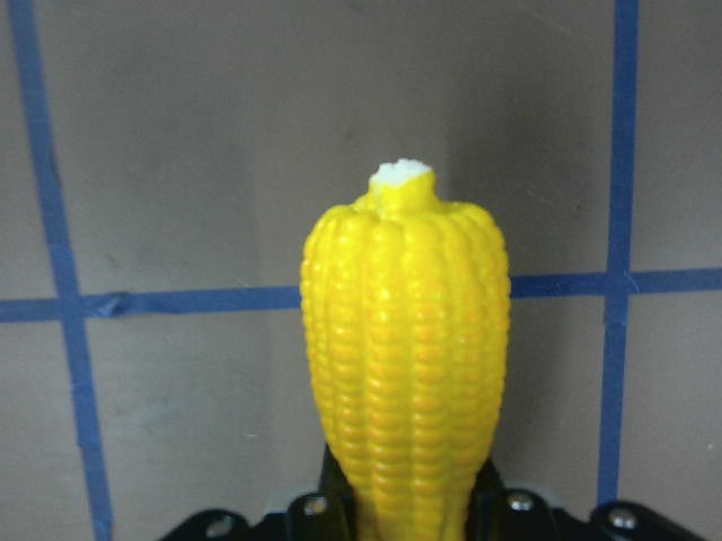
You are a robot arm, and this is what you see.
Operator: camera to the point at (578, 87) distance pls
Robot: The point at (578, 87) sits about 21.1 centimeters away.
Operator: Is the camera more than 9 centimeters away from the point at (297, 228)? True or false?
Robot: true
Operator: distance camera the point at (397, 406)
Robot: 11.0 centimeters from the camera.
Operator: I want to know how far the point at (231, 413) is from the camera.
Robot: Estimated at 23.3 centimeters.
